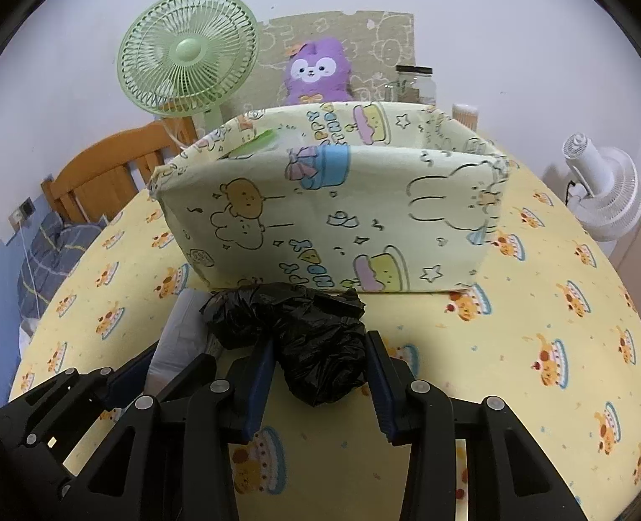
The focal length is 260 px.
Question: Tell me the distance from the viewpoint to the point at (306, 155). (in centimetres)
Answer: 10.5 centimetres from the camera.

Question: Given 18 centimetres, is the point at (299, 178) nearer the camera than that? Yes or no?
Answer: yes

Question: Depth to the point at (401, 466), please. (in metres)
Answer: The point at (401, 466) sits about 0.090 metres away.

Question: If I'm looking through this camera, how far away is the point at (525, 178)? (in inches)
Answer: About 11.5 inches.

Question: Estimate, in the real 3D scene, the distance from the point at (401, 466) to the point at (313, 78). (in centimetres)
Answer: Around 55.2 centimetres.

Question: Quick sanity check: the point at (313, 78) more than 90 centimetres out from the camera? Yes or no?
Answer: no

